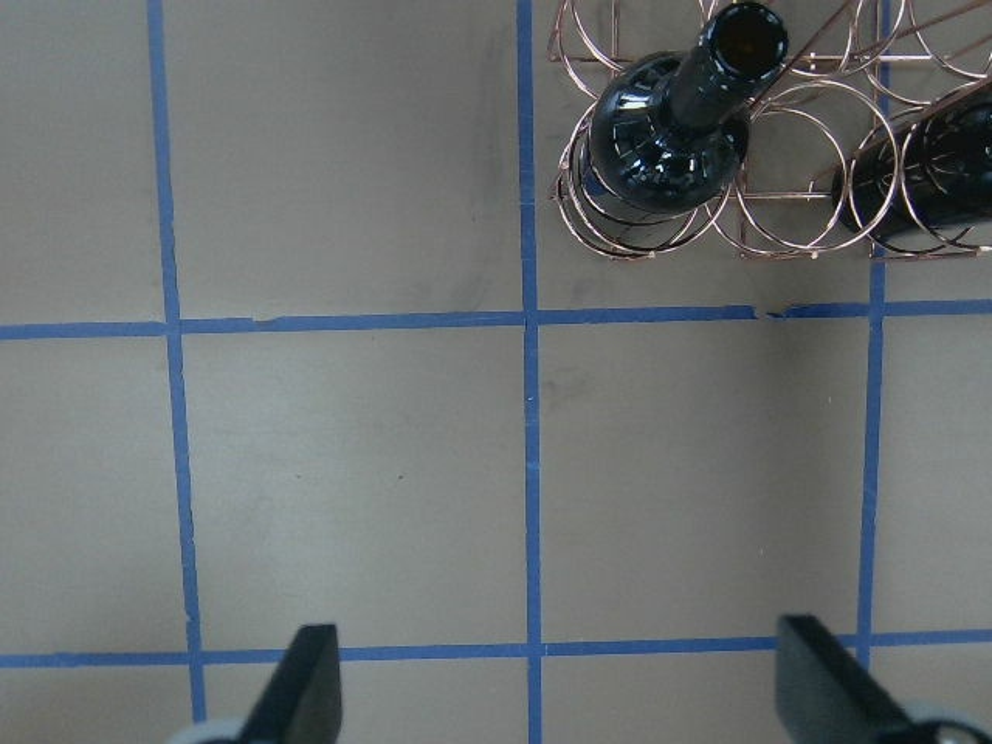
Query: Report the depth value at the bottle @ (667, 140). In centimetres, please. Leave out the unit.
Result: 29.6
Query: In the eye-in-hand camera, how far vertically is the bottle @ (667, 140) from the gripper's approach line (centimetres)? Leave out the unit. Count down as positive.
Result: -14.1
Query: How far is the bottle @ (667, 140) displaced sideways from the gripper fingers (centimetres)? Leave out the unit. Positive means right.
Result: 5.7
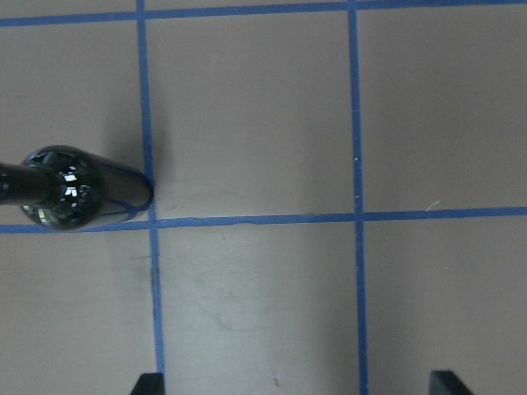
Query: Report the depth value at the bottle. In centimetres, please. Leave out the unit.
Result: 33.5
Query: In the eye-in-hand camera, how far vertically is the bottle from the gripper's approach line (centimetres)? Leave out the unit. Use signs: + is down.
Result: -6.7
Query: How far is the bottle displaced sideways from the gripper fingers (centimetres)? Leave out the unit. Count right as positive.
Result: -16.2
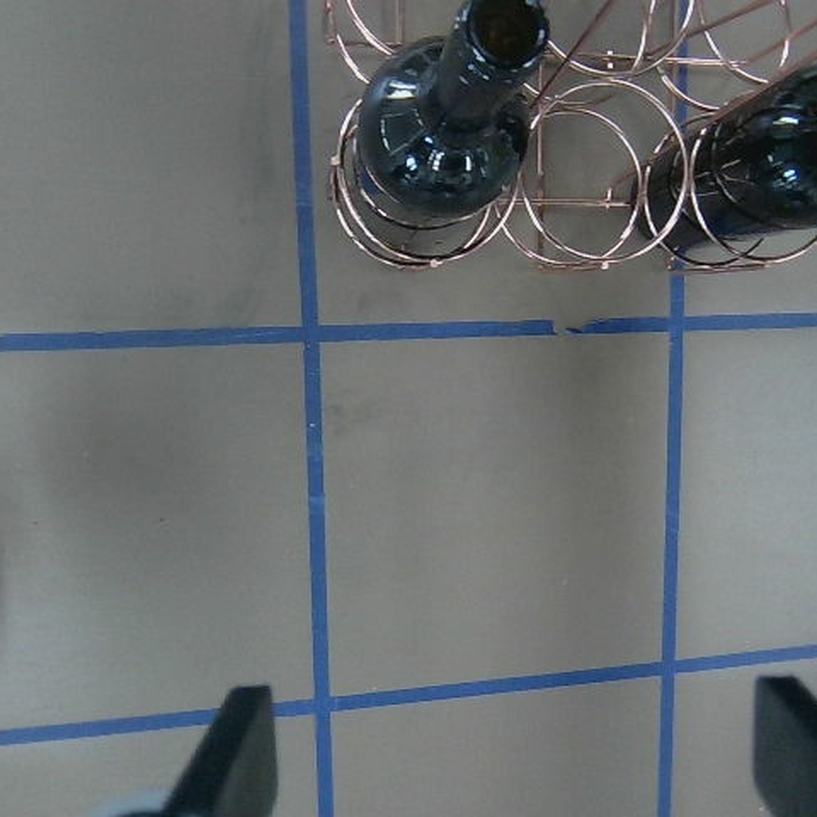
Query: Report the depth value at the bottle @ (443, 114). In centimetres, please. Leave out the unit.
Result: 28.0
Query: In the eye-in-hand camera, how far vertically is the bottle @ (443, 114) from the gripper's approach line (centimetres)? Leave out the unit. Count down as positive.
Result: -15.2
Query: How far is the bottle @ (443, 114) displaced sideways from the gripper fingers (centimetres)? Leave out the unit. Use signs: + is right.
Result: -1.5
